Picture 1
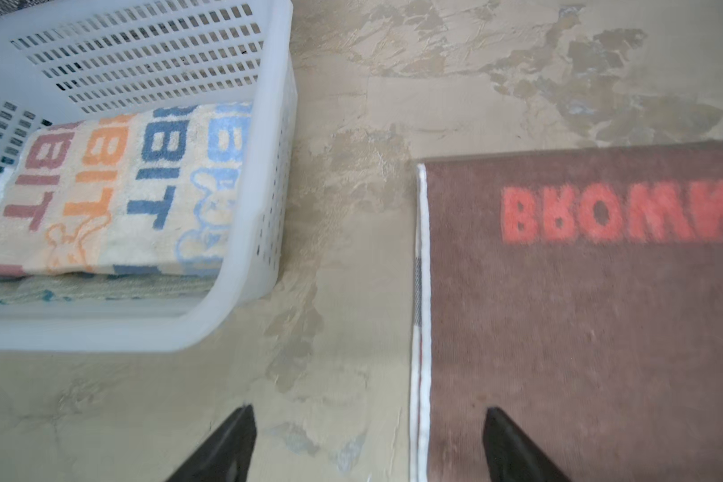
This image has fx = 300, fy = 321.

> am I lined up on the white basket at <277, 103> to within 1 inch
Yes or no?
No
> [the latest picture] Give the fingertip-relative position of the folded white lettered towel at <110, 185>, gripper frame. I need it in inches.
left 8.3 / up 0.1 / forward 6.9
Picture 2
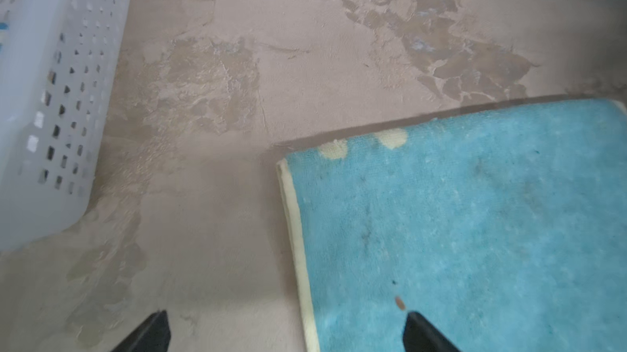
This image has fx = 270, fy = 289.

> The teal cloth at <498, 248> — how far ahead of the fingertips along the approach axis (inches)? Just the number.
2.6
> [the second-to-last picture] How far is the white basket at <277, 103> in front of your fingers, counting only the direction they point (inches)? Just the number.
4.8
